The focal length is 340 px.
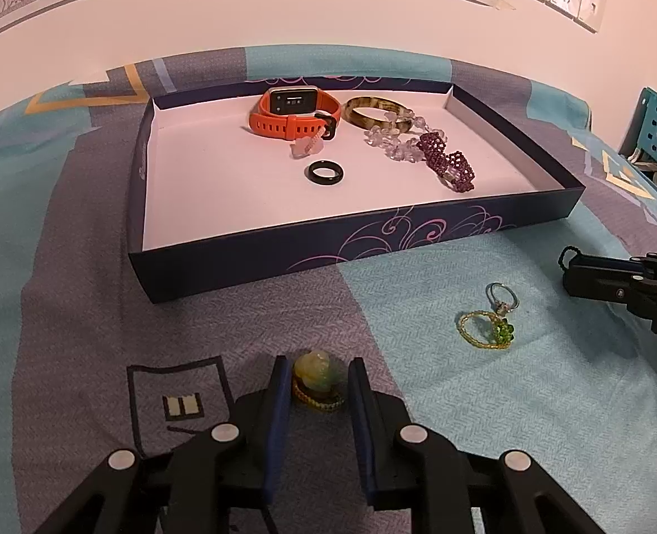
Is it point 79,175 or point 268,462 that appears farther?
point 79,175

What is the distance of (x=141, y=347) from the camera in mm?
124

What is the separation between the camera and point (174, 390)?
115 mm

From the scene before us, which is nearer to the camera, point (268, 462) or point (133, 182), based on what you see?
point (268, 462)

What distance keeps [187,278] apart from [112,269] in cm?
5.1

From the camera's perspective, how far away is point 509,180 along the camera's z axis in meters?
0.25

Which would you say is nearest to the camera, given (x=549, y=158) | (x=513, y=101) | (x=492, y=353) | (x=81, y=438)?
(x=81, y=438)

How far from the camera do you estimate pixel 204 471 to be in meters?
0.06

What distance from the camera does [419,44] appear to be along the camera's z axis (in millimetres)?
350

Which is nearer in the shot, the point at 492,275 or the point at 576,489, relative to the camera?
the point at 576,489

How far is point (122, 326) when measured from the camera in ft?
0.42

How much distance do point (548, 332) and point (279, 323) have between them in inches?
5.39

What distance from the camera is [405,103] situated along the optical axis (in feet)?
1.03

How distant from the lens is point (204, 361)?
125 millimetres

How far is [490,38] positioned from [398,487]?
517mm

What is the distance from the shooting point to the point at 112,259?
15.1cm

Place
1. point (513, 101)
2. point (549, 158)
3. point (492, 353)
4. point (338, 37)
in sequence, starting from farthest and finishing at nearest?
point (513, 101)
point (338, 37)
point (549, 158)
point (492, 353)

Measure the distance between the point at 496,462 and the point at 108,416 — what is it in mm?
130

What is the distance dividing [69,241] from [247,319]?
12.1cm

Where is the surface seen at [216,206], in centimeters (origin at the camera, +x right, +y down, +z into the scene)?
(-6.2, -3.4, 18.4)

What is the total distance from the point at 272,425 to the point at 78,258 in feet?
0.48

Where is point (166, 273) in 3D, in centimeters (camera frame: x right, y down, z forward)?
(-6.6, 0.2, 12.9)

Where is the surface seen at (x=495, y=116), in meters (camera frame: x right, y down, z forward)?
(0.159, -0.144, 0.278)
